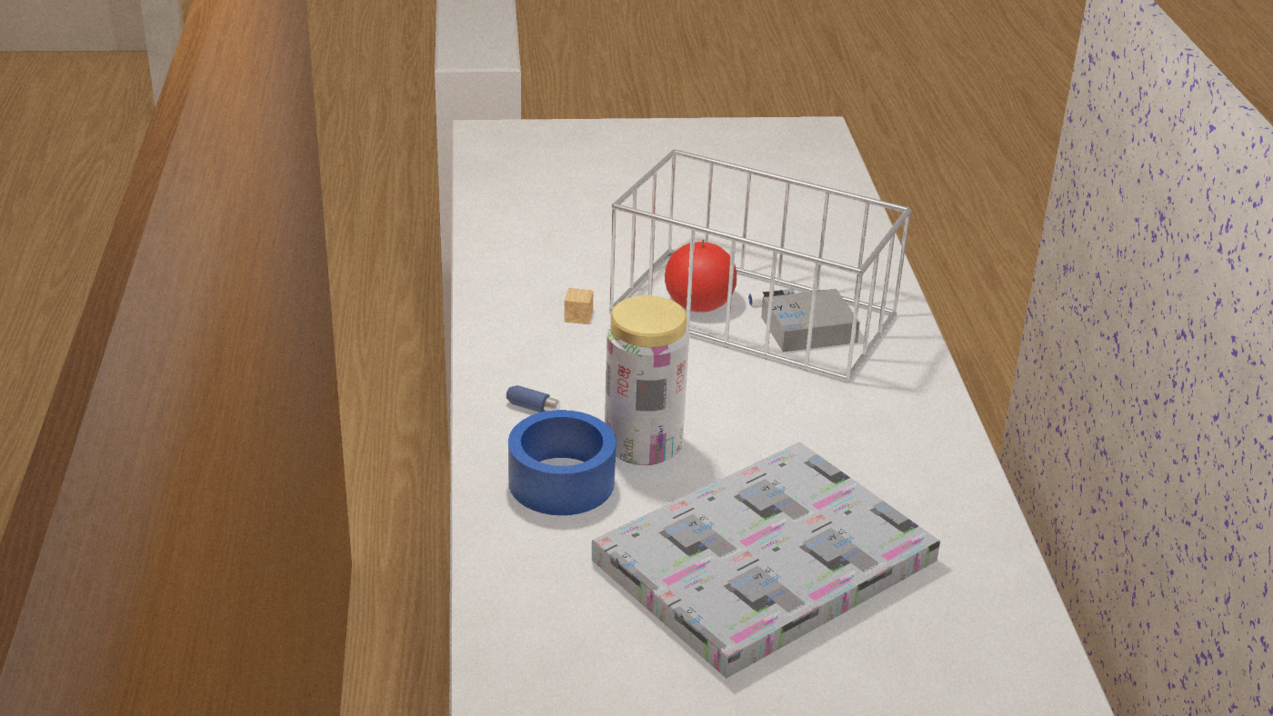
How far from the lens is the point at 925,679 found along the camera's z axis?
1.34 meters

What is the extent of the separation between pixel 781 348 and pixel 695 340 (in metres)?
0.09

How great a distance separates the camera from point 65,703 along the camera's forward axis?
2.705 feet

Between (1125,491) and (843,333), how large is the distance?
0.56 meters

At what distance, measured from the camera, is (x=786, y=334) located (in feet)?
5.69

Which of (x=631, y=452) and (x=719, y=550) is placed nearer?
(x=719, y=550)

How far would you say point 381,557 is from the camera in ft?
8.61

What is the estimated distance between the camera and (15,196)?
357.9 cm

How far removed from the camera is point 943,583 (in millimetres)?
1444

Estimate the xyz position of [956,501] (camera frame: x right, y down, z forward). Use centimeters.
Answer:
(29.8, 13.4, 154.3)

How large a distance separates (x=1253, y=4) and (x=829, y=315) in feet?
11.68

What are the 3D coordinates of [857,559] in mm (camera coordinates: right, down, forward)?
(191, 174, 1430)

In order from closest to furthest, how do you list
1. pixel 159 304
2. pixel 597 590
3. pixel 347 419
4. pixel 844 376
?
pixel 159 304 < pixel 597 590 < pixel 844 376 < pixel 347 419

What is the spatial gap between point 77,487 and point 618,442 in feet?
2.47

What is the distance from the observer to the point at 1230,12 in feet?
15.53

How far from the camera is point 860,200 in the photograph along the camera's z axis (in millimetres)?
1758
